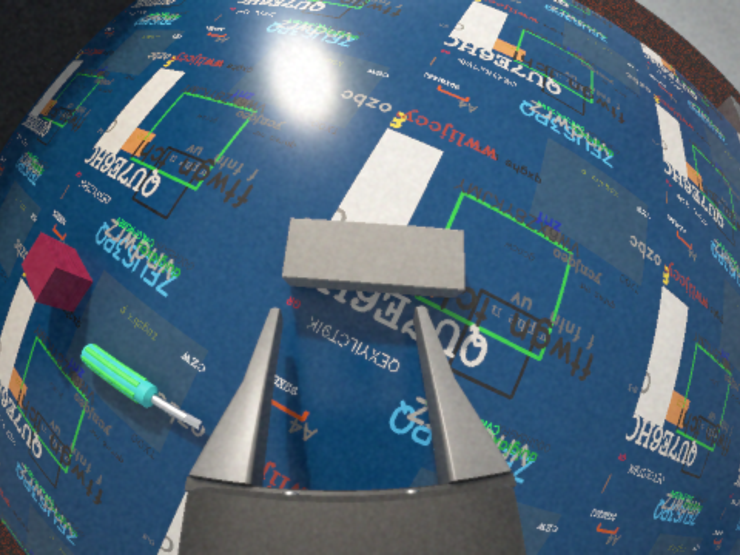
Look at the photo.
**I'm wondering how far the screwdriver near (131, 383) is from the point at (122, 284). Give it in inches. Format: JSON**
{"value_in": 2.8}

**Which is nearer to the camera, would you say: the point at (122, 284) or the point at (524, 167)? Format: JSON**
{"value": "point at (122, 284)"}

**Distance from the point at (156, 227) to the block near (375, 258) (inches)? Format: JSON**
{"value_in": 5.9}

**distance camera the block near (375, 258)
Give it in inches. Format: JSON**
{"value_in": 6.4}

